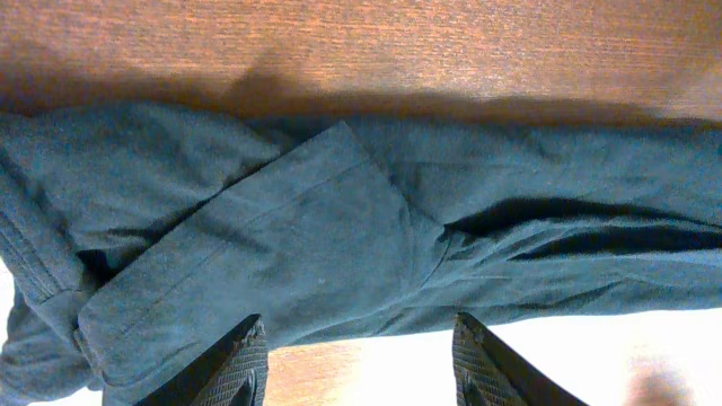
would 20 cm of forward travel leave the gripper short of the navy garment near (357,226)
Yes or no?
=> No.
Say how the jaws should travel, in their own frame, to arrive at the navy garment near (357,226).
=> 0.2 cm to the left / 2.3 cm down / 9.7 cm forward.
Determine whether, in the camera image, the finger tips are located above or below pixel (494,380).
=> Above.
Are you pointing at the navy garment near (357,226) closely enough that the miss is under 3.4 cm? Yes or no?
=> Yes.
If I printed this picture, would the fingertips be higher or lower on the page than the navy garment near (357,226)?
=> Lower.
